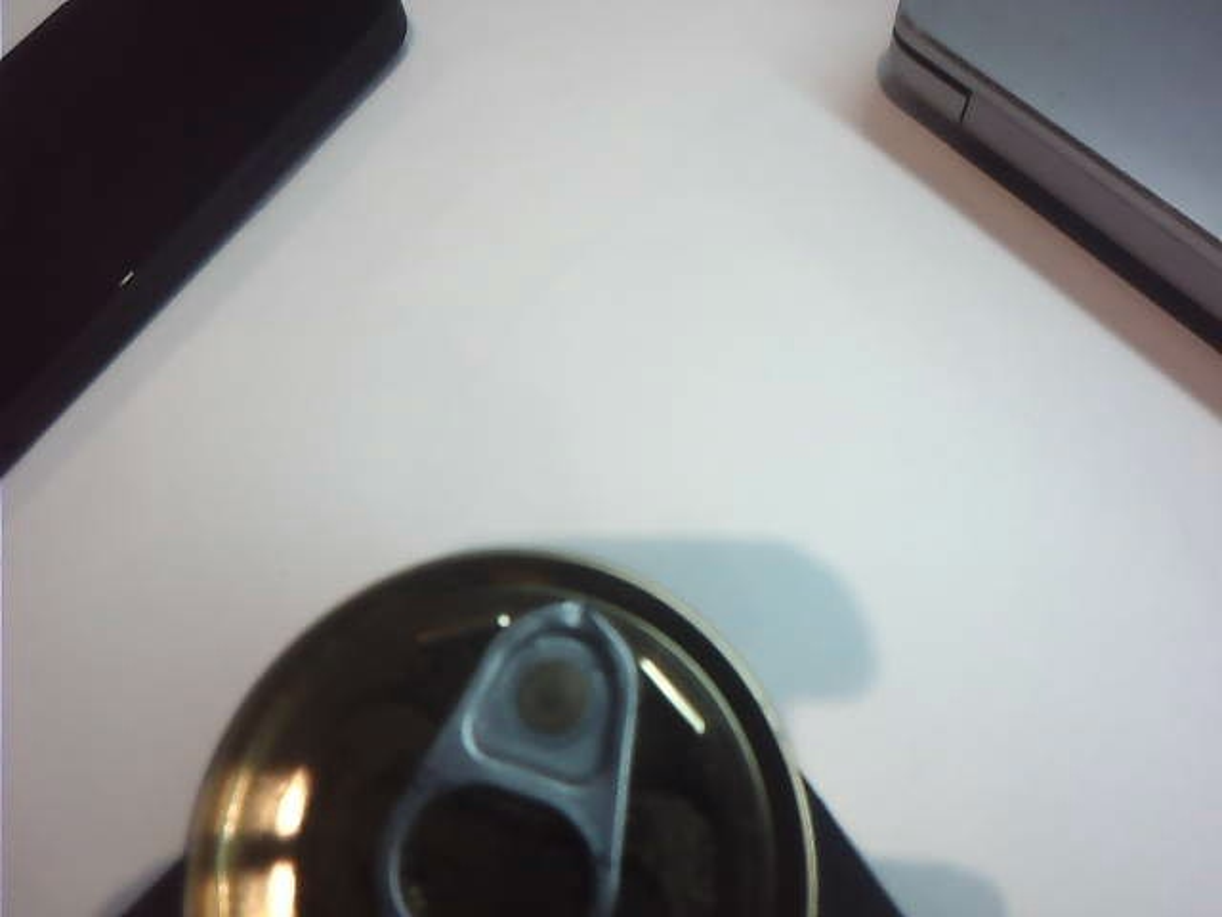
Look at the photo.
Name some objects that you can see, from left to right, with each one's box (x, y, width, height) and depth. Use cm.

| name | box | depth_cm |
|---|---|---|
| black smartphone | [0, 0, 407, 474] | 20.1 |
| gray laptop | [880, 0, 342, 346] | 16.4 |

